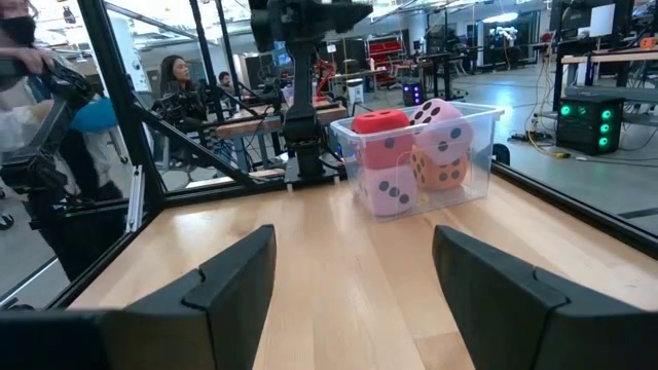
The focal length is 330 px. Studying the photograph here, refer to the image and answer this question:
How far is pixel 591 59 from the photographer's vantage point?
2999 millimetres

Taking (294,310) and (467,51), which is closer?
(294,310)

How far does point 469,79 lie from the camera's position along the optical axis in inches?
213.06

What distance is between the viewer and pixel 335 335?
326 mm

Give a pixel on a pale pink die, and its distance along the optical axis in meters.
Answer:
[391,190], 0.534 meters

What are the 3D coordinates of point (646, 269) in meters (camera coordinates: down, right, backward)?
(0.092, 0.338, -0.350)

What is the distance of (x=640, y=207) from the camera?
208.2 cm

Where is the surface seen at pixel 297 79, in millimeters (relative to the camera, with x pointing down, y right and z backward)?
(-212, -60, -685)

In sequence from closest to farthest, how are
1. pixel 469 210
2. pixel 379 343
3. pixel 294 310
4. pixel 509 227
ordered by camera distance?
pixel 379 343
pixel 294 310
pixel 509 227
pixel 469 210

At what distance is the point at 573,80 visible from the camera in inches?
139.24

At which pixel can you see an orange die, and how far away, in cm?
(442,169), 53.2 cm

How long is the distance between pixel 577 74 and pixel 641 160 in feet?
4.093

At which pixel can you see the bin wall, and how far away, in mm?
(481, 154), 534 mm

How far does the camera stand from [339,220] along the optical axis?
572mm

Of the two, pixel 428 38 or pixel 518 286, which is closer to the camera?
pixel 518 286

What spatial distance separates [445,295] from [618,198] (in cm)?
286.6

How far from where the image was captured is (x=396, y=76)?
16.474 ft

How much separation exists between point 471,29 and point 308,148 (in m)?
5.318

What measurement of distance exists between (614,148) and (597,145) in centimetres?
16.8

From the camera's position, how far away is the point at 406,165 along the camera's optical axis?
1.710 ft
